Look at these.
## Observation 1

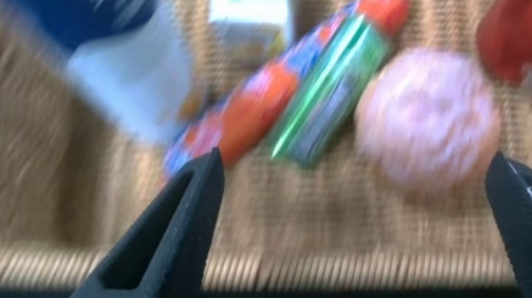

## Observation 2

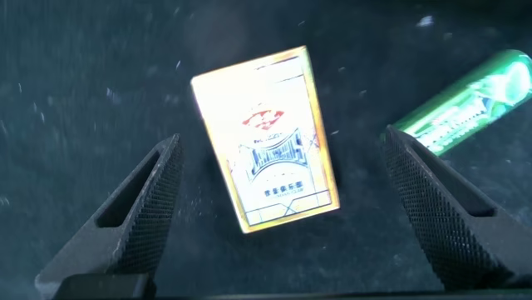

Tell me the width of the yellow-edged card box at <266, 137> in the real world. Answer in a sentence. The span of the yellow-edged card box at <266, 137> from edge to edge is 6 centimetres.
